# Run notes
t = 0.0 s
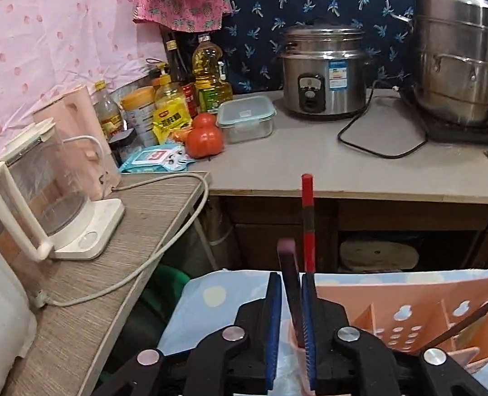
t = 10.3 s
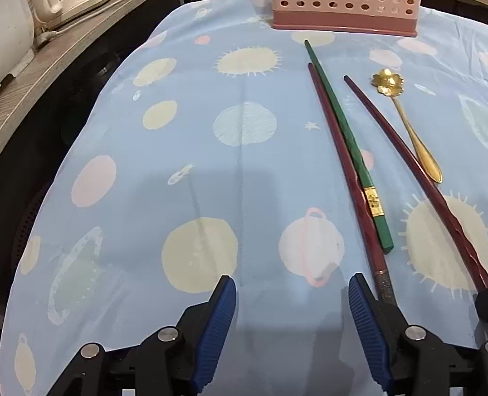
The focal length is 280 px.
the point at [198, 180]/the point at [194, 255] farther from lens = the point at [198, 180]
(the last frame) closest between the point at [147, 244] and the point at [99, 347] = the point at [99, 347]
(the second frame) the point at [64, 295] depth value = 6.0 inches
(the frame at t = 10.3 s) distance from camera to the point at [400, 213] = 5.6 inches
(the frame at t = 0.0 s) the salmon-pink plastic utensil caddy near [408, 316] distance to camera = 7.8 inches
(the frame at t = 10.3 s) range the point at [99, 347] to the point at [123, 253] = 3.7 inches
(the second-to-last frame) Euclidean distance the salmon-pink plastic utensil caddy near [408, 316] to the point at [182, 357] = 8.4 inches
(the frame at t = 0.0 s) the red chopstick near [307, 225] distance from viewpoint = 7.4 inches
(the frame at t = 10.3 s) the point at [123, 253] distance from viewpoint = 6.4 inches
